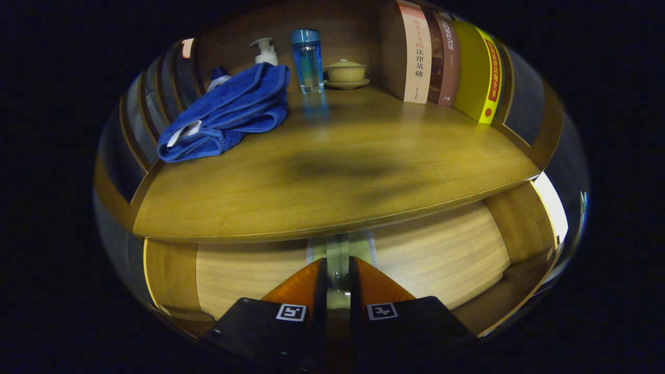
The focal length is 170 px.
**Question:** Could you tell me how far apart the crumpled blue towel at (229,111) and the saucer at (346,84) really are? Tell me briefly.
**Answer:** approx 23.5 cm

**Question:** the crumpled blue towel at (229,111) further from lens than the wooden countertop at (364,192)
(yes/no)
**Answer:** Yes.

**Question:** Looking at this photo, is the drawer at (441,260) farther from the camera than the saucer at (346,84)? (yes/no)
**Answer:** No.

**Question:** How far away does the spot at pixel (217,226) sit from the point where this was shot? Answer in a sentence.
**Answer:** The depth is 9.3 cm.

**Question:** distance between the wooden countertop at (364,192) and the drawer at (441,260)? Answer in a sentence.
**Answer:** They're about 18.6 cm apart.

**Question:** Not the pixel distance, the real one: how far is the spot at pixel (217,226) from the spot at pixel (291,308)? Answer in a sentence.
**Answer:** I get 7.7 cm.

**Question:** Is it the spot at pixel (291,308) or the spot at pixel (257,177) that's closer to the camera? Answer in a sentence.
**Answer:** It looks like the spot at pixel (291,308) is nearer.

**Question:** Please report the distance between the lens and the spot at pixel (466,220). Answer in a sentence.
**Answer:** It's roughly 21.5 cm from the lens.

